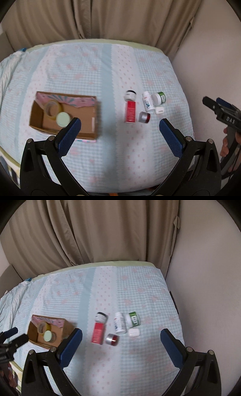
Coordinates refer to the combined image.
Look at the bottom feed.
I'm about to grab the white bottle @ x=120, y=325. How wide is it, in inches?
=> 1.9 inches
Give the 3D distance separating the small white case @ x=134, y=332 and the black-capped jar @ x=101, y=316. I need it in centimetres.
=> 16.5 centimetres
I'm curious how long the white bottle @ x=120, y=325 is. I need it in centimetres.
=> 10.4 centimetres
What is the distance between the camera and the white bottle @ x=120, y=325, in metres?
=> 0.392 metres
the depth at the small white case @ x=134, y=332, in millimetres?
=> 397 millimetres
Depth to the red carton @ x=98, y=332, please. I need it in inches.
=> 15.0 inches
